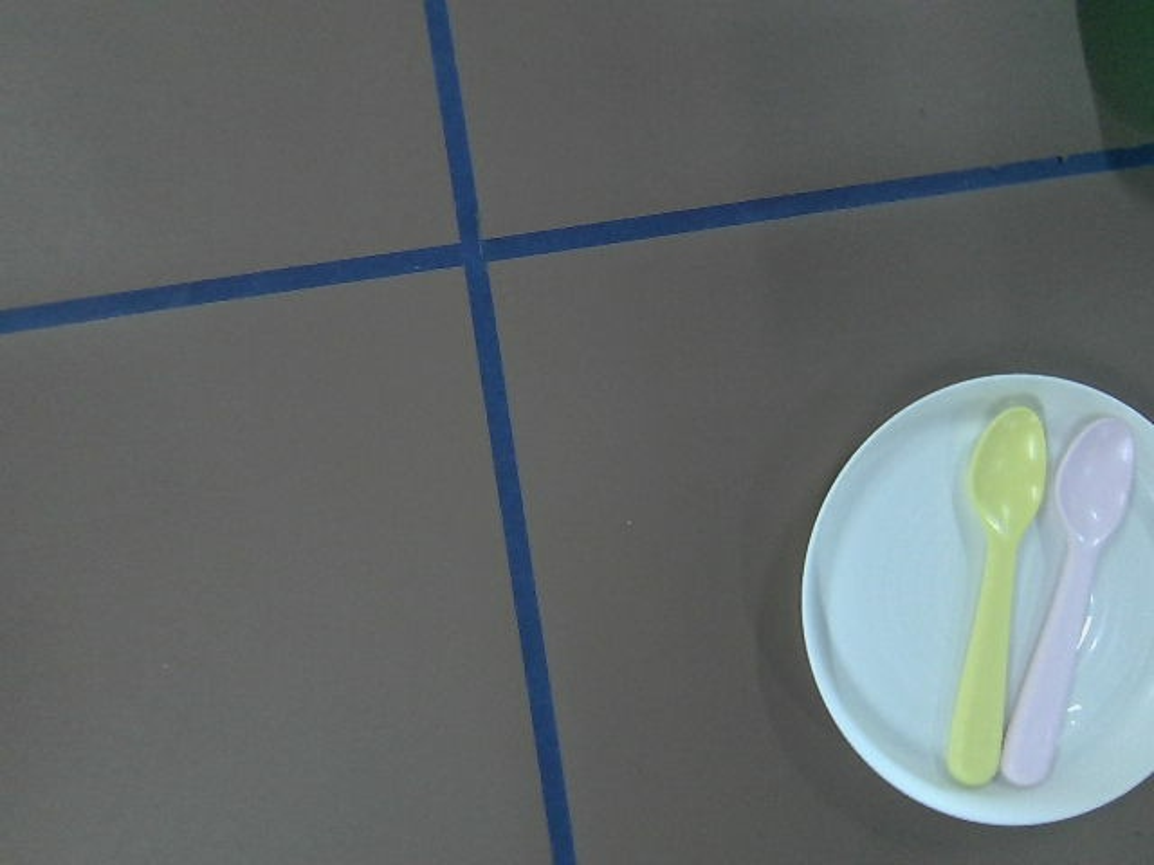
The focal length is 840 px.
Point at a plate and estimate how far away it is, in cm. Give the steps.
Position in the image: (895, 554)
Opposite edges: (978, 379), (978, 820)
Apparent span = 820 - 379 = 441 px
True span ~ 19.0 cm
Depth = focal length * true span / apparent span = 840 * 19.0 / 441 = 36.2 cm
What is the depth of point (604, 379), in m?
0.362
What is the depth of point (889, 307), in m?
0.369
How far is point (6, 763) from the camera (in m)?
0.346
